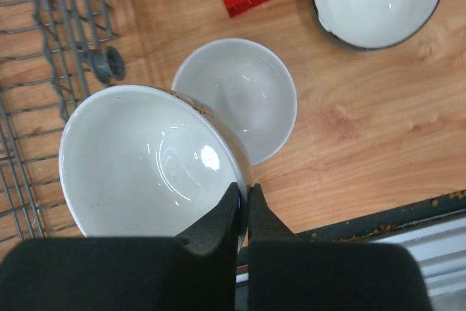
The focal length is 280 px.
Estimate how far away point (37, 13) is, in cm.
31.1
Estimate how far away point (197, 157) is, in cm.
19.3
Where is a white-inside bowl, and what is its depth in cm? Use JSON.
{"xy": [152, 160], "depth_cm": 19.2}
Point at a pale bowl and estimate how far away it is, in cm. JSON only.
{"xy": [244, 94], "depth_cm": 28.3}
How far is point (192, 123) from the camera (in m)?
0.18
